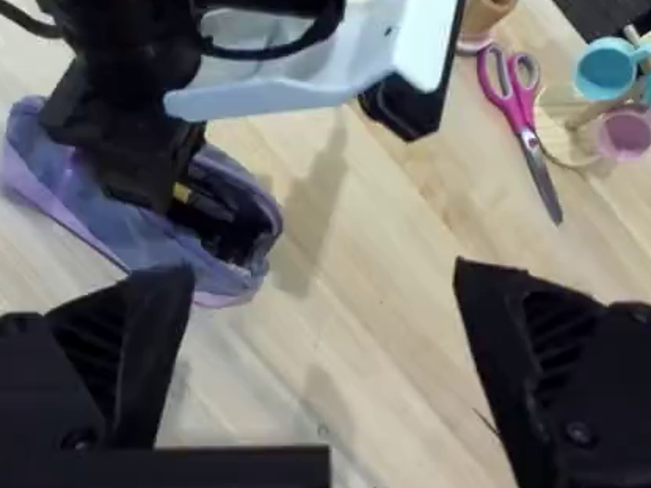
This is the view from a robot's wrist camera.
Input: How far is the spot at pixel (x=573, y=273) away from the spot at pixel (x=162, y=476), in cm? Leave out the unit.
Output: 59.5
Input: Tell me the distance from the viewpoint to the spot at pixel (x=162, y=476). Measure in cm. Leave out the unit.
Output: 9.4
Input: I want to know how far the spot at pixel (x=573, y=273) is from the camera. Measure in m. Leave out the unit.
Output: 0.613
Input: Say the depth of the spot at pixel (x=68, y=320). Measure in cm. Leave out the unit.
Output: 14.2
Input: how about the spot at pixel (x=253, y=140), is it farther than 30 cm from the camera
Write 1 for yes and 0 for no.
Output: 1
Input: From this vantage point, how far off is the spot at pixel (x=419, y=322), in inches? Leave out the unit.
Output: 21.5
